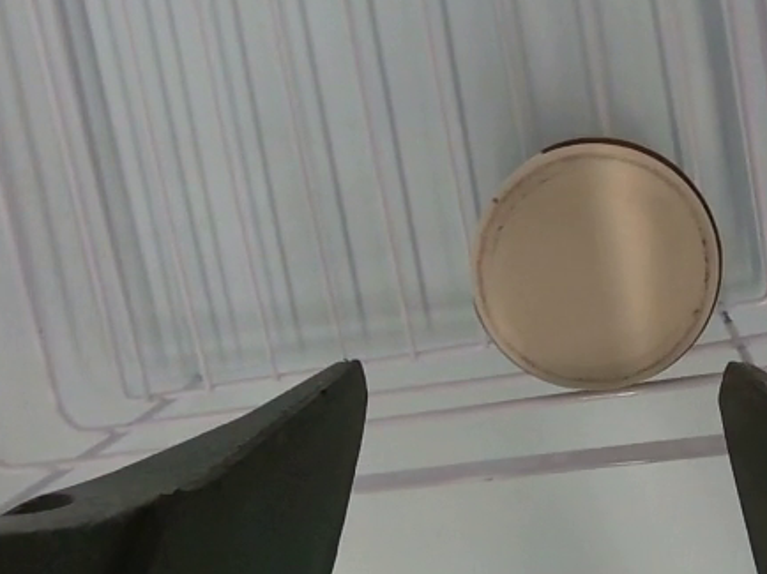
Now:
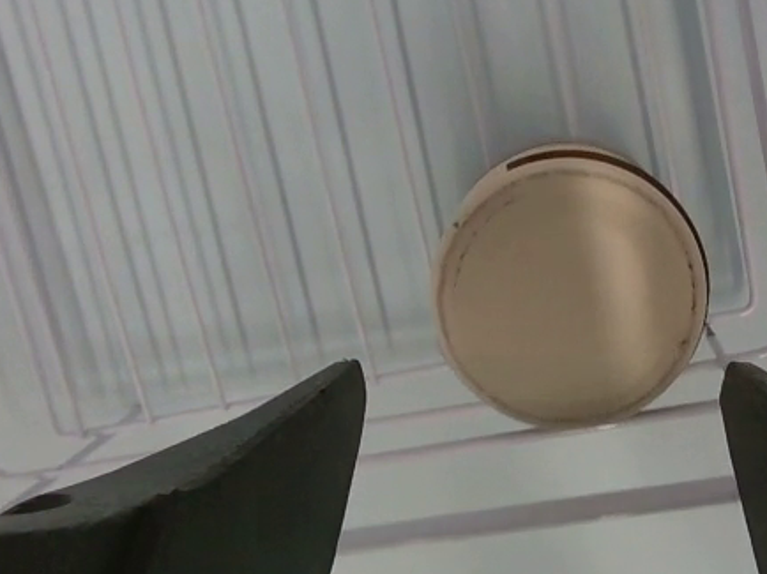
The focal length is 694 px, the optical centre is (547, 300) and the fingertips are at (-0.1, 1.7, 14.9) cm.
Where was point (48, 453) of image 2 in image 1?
[118, 412]
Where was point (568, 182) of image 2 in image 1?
[595, 164]
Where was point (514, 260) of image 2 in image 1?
[546, 232]
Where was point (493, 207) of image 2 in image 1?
[529, 185]
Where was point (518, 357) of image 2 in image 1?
[548, 320]
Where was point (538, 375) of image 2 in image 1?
[565, 336]
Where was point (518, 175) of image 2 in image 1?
[552, 157]
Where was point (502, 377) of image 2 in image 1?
[533, 338]
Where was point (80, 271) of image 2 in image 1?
[152, 251]
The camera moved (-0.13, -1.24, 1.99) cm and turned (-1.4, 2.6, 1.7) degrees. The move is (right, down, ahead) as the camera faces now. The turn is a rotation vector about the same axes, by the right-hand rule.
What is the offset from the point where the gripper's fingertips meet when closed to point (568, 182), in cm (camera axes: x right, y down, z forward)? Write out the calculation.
Match in image 1: (595, 164)
Lens distortion: small
Without the rotation = (595, 164) rotated by (1.4, -2.6, -1.7) degrees = (559, 146)
Disparity in y = 146 − 182 = -36 px
Pixels from centre = 146 − 300 = -154 px
Depth = (focal length × move down − pixels from centre × move ahead) / disparity = (694 × (-1.24) − (-154) × 1.99) / (-36) = (-860.56 − (-306.46)) / (-36) = -554.1 / (-36) = 15.4 cm
Right of the camera = (x − centre x) × depth / focal length = (568 − 547) × 15.4 / 694 = 0.5 cm
Down from the camera = (y − centre y) × depth / focal length = (182 − 300) × 15.4 / 694 = -2.6 cm
From the fingertips = (right, down, depth) − fingertips = (0.5, -2.6, 15.4) − (-0.1, 1.7, 14.9) = (0.6, -4.3, 0.5) cm
Between the fingers? no
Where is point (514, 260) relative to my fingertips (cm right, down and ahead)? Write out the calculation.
Match in image 1: (546, 232)
Lens distortion: small
Without the rotation = (546, 232) rotated by (1.4, -2.6, -1.7) degrees = (512, 215)
Disparity in y = 215 − 260 = -45 px
Pixels from centre = 215 − 300 = -85 px
Depth = (focal length × move down − pixels from centre × move ahead) / disparity = (694 × (-1.24) − (-85) × 1.99) / (-45) = (-860.56 − (-169.15)) / (-45) = -691.41 / (-45) = 15.4 cm
Right of the camera = (x − centre x) × depth / focal length = (514 − 547) × 15.4 / 694 = -0.7 cm
Down from the camera = (y − centre y) × depth / focal length = (260 − 300) × 15.4 / 694 = -0.9 cm
From the fingertips = (right, down, depth) − fingertips = (-0.7, -0.9, 15.4) − (-0.1, 1.7, 14.9) = (-0.6, -2.6, 0.5) cm
Between the fingers? no
